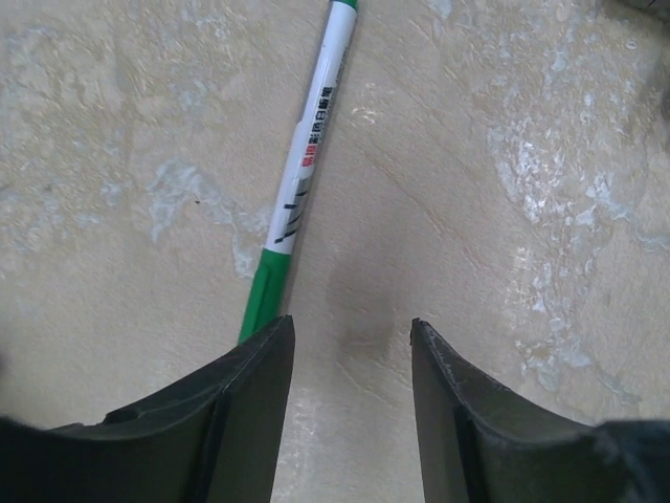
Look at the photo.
Straight-line distance, the surface at (235, 155) to the marker @ (307, 178), in centimetres?
Answer: 2.9cm
Camera-to-marker @ (307, 178) range, in centimetres?
Answer: 17.3cm
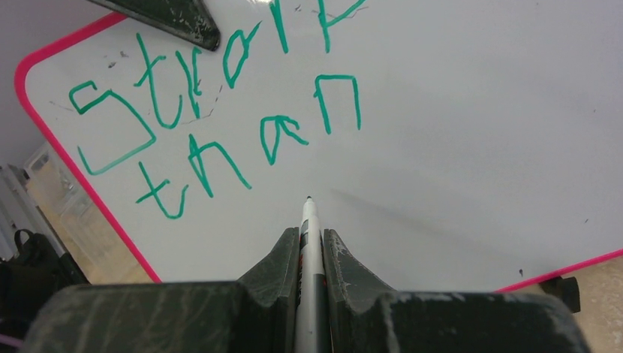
Straight-line distance, the white marker @ (309, 221) to the surface at (558, 194), in centimetres?
Answer: 18.4cm
Camera-to-white marker @ (309, 221) range, in centimetres?
Answer: 14.4cm
